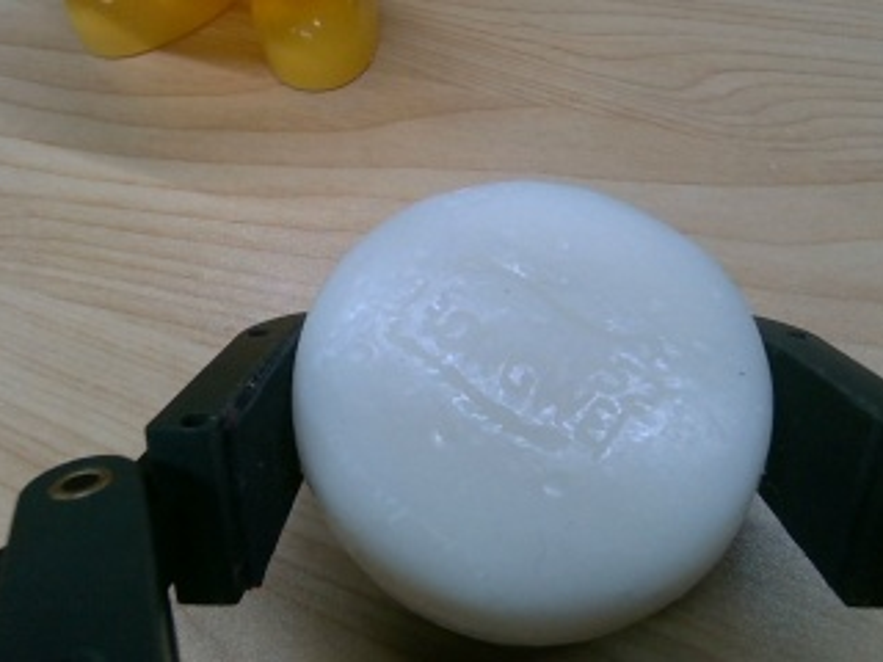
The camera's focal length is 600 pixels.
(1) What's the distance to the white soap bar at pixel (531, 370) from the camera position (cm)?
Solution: 7.3 centimetres
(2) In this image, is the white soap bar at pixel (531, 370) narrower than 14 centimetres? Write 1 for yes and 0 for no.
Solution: 1
